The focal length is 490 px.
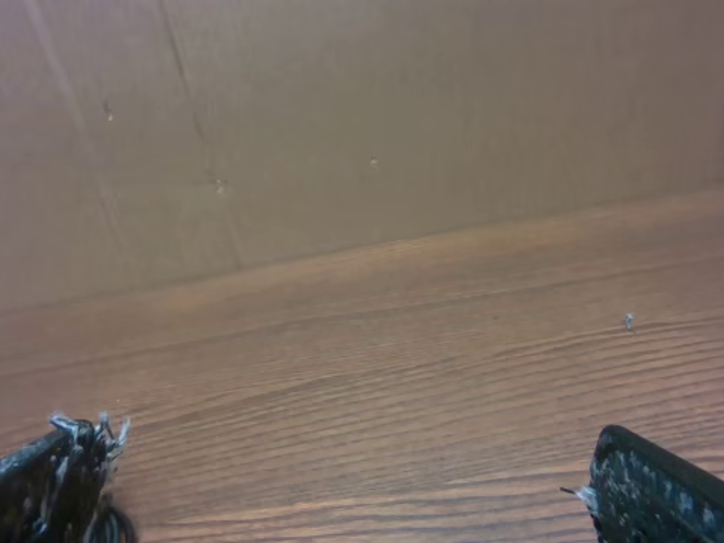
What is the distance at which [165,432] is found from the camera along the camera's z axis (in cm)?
38.5

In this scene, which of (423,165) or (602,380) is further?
(423,165)

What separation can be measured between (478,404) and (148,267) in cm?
47.8

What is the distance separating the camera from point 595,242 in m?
0.527

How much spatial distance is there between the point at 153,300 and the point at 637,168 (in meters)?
0.620

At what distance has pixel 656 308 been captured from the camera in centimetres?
40.6

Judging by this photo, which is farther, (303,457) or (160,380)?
(160,380)

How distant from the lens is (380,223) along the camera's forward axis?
62.3 cm

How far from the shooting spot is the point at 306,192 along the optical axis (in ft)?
1.977

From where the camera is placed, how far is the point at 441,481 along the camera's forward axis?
298 mm

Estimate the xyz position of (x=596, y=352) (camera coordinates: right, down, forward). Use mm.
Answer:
(178, 61, 373)

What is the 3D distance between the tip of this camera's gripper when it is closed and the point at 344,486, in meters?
0.236

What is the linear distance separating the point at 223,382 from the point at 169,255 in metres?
0.269

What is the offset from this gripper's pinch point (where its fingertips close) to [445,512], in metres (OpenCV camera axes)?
(0.049, 0.103, 0.184)

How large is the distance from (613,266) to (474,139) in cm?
21.4

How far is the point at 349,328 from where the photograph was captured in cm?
46.9

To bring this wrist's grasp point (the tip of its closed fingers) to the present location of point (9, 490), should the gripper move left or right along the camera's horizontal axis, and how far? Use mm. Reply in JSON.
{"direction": "left", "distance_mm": 49}

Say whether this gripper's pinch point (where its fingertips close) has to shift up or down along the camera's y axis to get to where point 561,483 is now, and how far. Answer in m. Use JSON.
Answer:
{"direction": "down", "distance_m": 0.087}

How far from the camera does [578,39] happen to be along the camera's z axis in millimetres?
533

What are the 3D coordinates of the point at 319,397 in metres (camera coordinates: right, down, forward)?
(-0.034, 0.100, 0.387)

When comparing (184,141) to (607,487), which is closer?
(607,487)

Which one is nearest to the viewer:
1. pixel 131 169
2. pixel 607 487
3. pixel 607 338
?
pixel 607 487

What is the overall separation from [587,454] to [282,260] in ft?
1.439

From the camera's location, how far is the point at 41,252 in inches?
24.71

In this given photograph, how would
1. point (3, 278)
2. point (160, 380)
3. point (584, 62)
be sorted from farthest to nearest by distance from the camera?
1. point (3, 278)
2. point (584, 62)
3. point (160, 380)

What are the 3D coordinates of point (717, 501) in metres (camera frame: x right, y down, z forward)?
(0.047, 0.031, 0.065)

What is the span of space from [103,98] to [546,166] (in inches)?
20.72
